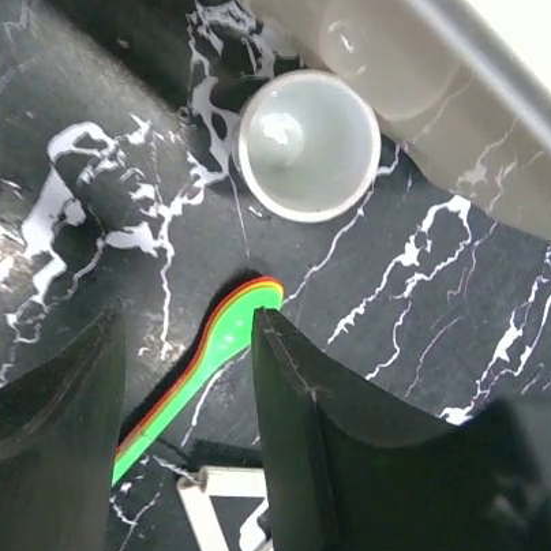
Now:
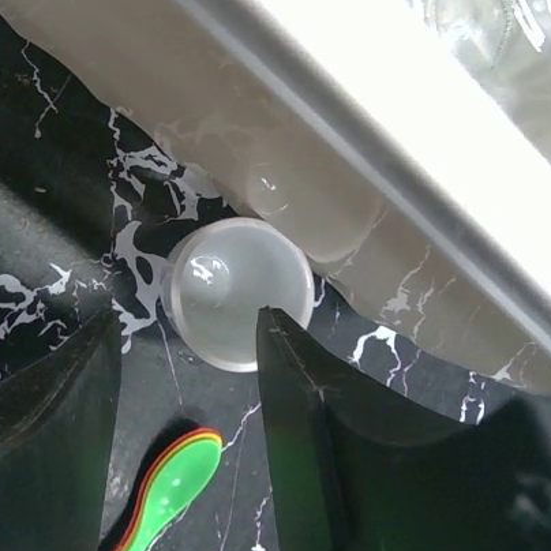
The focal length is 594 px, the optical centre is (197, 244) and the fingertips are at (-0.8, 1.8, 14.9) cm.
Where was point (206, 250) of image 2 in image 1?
[277, 107]
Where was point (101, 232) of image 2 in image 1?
[179, 86]
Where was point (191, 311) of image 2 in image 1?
[260, 170]
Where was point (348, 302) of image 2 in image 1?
[422, 171]
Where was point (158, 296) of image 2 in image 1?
[230, 152]
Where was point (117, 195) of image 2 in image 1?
[196, 51]
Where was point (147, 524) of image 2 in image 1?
[210, 358]
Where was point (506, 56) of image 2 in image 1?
out of view
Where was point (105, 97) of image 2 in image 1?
out of view
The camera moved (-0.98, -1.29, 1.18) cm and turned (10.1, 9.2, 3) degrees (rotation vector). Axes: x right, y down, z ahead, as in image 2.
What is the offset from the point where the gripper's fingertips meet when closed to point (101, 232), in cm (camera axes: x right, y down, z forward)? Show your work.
In image 1: (179, 86)
Lens distortion: small
Corrected for the turn = (179, 86) rotated by (-10.1, -9.2, -3) degrees = (79, 196)
Parallax in y = 196 − 232 = -36 px
Pixels from centre = 196 − 244 = -48 px
Depth = (focal length × move down − pixels from centre × move ahead) / parallax = (594 × (-1.29) − (-48) × 1.18) / (-36) = (-766.26 − (-56.64)) / (-36) = -709.62 / (-36) = 19.7 cm
Right of the camera = (x − centre x) × depth / focal length = (101 − 197) × 19.7 / 594 = -3.2 cm
Down from the camera = (y − centre y) × depth / focal length = (232 − 244) × 19.7 / 594 = -0.4 cm
From the fingertips = (right, down, depth) − fingertips = (-3.2, -0.4, 19.7) − (-0.8, 1.8, 14.9) = (-2.4, -2.2, 4.8) cm
If I closed now, would that point be between the fingertips? no
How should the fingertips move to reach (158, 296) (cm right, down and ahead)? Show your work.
In image 1: (230, 152)
Lens distortion: small
Corrected for the turn = (230, 152) rotated by (-10.1, -9.2, -3) degrees = (132, 258)
Parallax in y = 258 − 296 = -38 px
Pixels from centre = 258 − 244 = 14 px
Depth = (focal length × move down − pixels from centre × move ahead) / parallax = (594 × (-1.29) − 14 × 1.18) / (-38) = (-766.26 − 16.52) / (-38) = -782.78 / (-38) = 20.6 cm
Right of the camera = (x − centre x) × depth / focal length = (158 − 197) × 20.6 / 594 = -1.4 cm
Down from the camera = (y − centre y) × depth / focal length = (296 − 244) × 20.6 / 594 = 1.8 cm
From the fingertips = (right, down, depth) − fingertips = (-1.4, 1.8, 20.6) − (-0.8, 1.8, 14.9) = (-0.6, 0.0, 5.7) cm
If I closed now, would that point be between the fingertips? no
